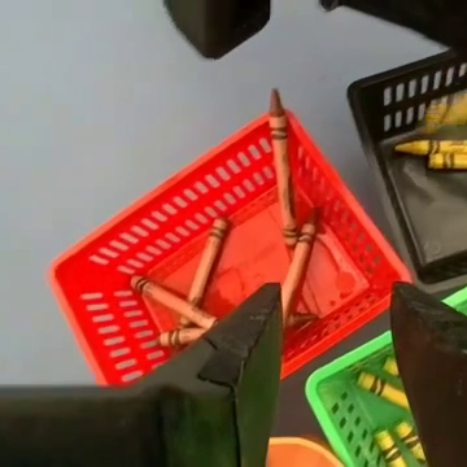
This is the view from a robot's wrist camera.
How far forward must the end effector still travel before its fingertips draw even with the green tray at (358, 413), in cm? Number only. 8.0
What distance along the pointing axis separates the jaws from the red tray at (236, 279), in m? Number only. 0.134
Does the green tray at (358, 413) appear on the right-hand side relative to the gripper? Yes
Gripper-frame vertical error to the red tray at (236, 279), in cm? down by 6.2
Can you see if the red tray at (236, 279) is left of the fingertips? Yes
